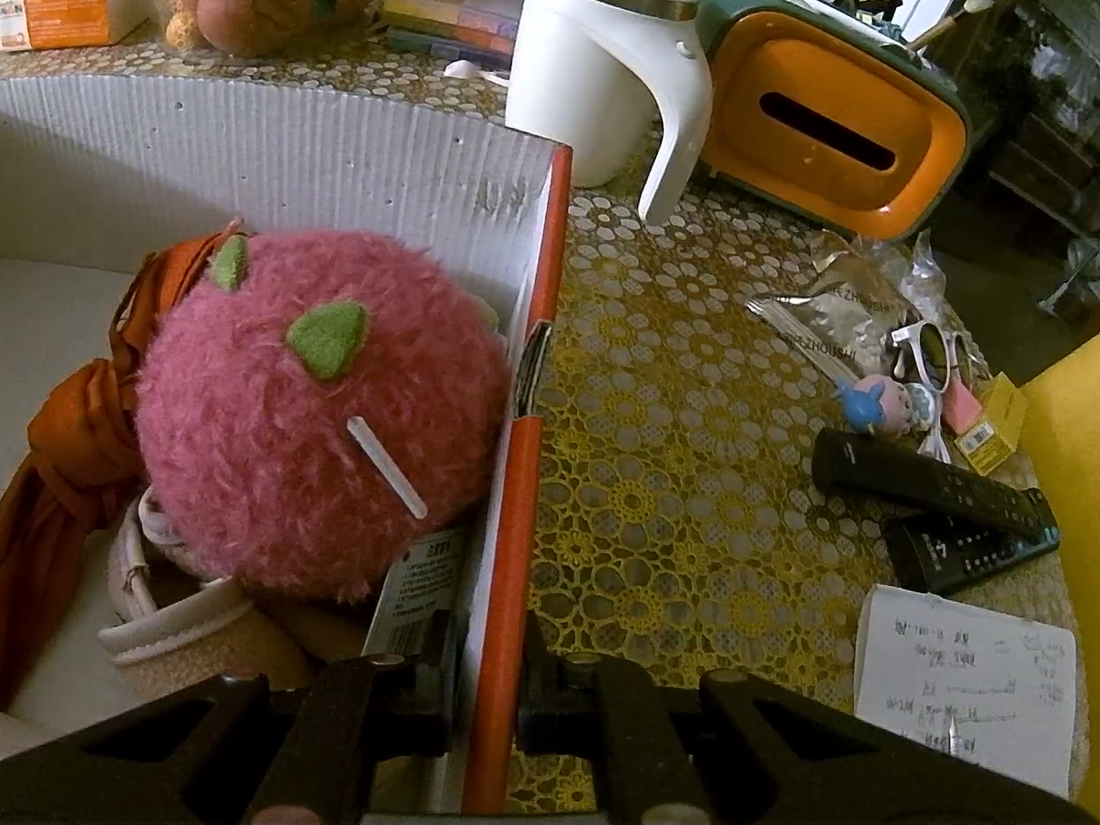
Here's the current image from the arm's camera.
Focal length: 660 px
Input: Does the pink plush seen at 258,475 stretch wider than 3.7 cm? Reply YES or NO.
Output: YES
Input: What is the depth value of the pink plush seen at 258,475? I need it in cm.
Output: 13
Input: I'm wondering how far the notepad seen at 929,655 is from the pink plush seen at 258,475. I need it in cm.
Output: 29
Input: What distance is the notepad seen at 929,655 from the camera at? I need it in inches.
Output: 10
